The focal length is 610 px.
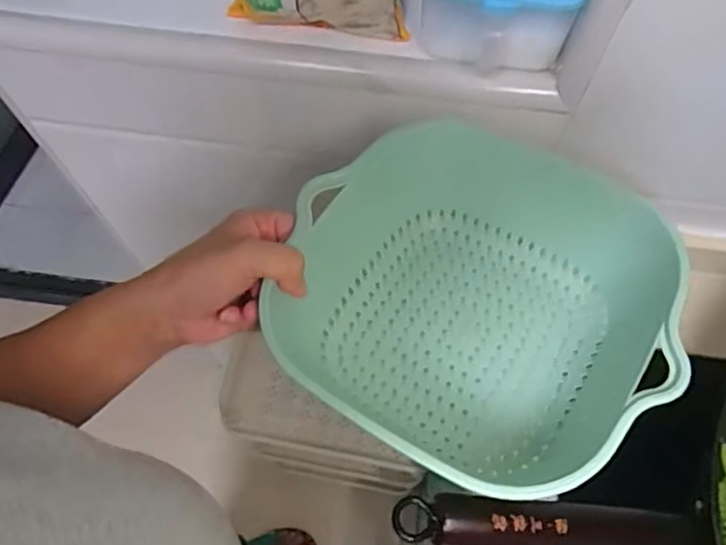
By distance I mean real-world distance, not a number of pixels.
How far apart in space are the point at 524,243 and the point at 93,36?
383 millimetres

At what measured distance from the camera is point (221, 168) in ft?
2.087

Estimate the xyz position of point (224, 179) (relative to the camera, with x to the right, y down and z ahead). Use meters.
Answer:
(-0.146, -0.098, 0.650)

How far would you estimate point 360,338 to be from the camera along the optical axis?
0.440 metres

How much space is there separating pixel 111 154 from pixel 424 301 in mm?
389

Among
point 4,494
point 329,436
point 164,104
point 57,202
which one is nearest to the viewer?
point 4,494

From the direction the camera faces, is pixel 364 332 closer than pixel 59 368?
No

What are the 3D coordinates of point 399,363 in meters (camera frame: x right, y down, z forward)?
(0.025, 0.063, 0.426)

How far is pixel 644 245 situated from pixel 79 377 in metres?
0.378

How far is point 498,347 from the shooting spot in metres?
0.429

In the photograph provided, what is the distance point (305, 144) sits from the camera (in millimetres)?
588

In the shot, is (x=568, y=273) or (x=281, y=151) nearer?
(x=568, y=273)

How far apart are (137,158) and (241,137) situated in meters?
0.130

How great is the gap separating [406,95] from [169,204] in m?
0.331

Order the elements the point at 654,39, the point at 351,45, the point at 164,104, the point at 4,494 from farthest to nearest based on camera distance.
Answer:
the point at 164,104 → the point at 351,45 → the point at 654,39 → the point at 4,494

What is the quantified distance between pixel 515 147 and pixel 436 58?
0.330 ft

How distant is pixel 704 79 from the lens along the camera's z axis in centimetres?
44.9

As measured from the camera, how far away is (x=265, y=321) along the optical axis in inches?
14.26

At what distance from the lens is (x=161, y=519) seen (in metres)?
0.276

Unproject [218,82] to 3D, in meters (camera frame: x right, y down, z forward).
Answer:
(-0.121, -0.159, 0.518)

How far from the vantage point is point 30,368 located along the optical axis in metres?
0.388

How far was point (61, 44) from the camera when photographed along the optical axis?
514 mm

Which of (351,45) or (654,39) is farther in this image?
(351,45)
